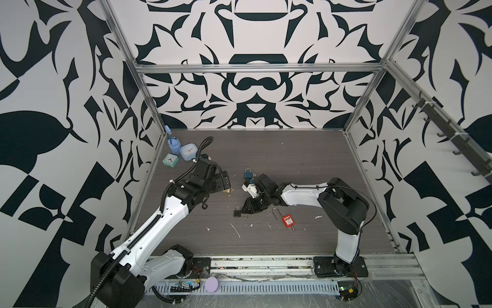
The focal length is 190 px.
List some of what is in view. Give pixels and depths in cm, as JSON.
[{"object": "blue padlock", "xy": [247, 175], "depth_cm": 101.7}, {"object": "white cable duct", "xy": [154, 288], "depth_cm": 70.6}, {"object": "purple round disc", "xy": [212, 285], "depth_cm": 64.3}, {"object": "green small clock", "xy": [170, 160], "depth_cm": 105.7}, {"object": "aluminium frame corner post", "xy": [107, 6], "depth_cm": 75.1}, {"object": "right electronics board", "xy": [348, 291], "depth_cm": 71.4}]
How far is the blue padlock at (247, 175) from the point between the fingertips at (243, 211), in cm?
19.5
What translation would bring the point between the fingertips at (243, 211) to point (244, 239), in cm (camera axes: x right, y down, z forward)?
0.9, 9.9, -6.3
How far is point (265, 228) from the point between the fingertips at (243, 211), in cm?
12.2
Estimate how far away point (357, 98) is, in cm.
112.6
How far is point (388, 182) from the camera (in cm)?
93.3
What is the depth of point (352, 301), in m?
0.69
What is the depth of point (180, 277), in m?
0.72
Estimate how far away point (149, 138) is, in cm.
112.5
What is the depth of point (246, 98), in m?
1.11
